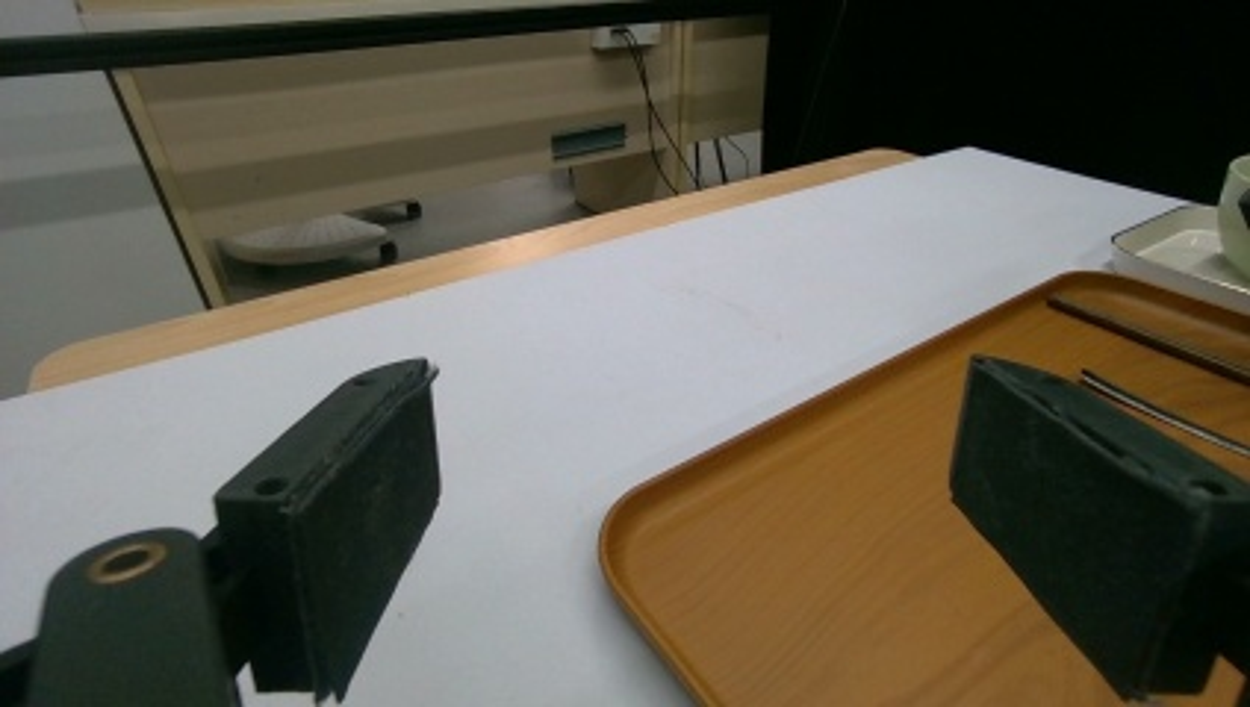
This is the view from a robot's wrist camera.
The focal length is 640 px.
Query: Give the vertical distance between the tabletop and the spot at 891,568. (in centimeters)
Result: 0.0 cm
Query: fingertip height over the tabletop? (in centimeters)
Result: 12.0 cm
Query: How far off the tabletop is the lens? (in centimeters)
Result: 18.6 cm
